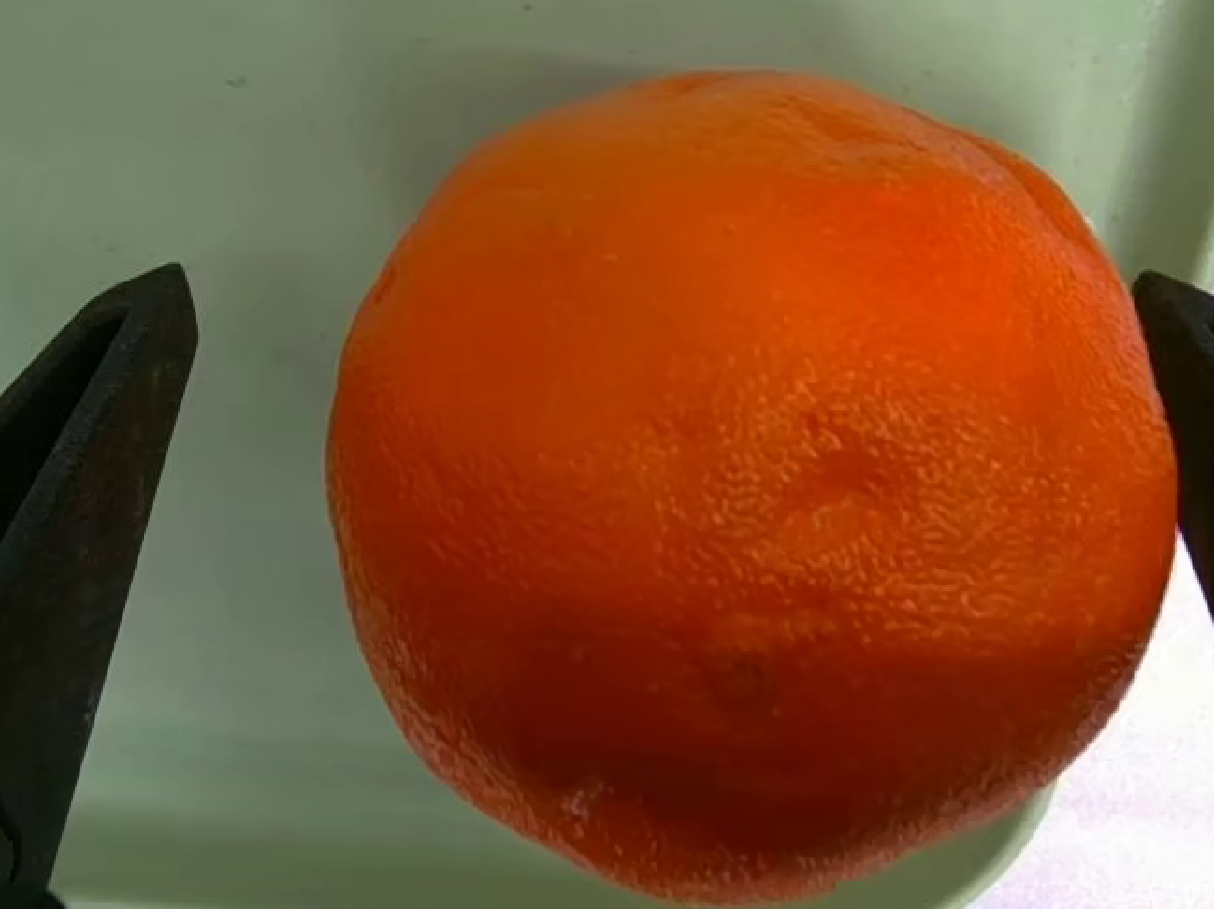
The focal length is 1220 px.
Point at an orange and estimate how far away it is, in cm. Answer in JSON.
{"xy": [756, 476], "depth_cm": 8.0}
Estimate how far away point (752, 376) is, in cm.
8.0
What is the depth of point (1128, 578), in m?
0.087
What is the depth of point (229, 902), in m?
0.171
